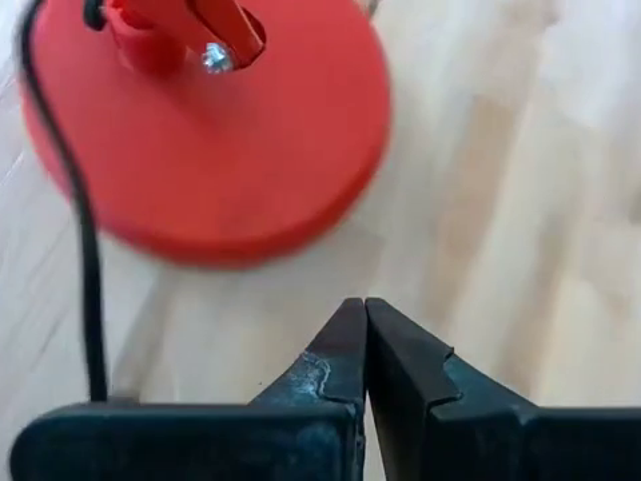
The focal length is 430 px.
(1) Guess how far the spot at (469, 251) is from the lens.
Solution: 20.6cm
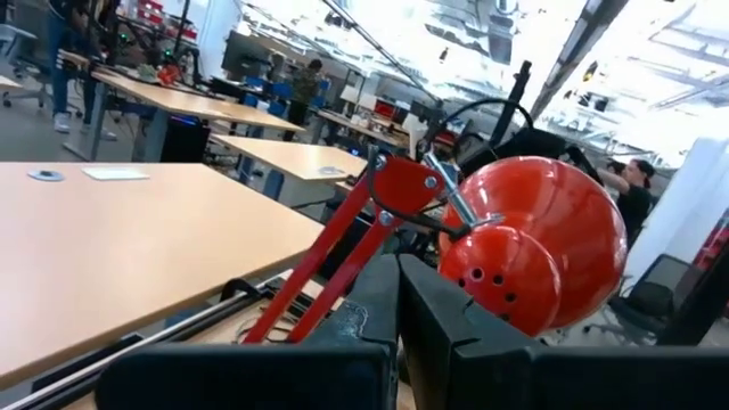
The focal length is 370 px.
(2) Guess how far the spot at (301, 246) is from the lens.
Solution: 121.6cm
